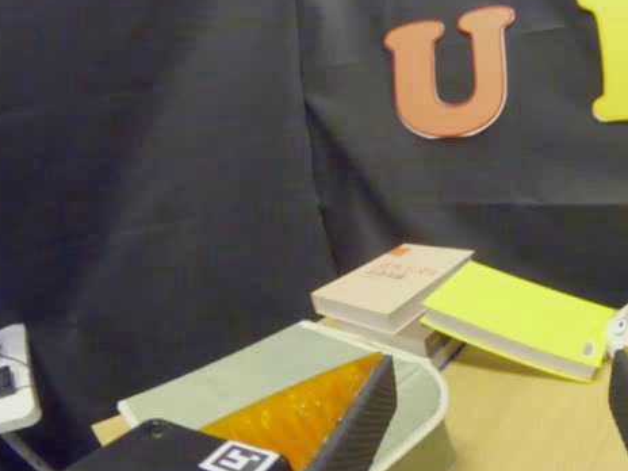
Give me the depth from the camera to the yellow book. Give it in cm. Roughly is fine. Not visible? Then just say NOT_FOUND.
54 cm
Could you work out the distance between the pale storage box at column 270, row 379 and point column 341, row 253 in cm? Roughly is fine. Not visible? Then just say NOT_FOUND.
75 cm
